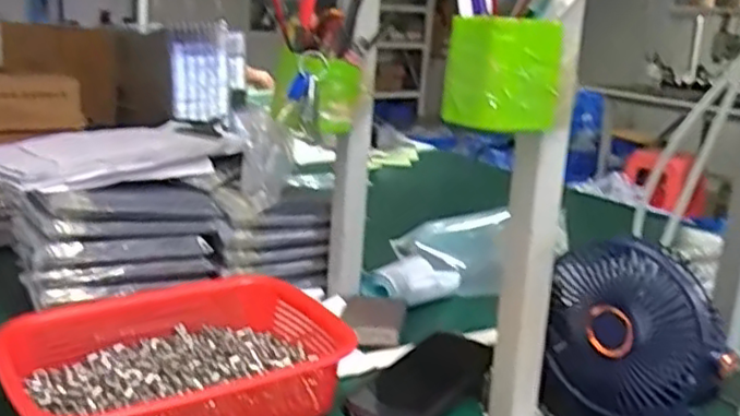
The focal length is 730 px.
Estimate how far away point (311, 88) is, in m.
0.75
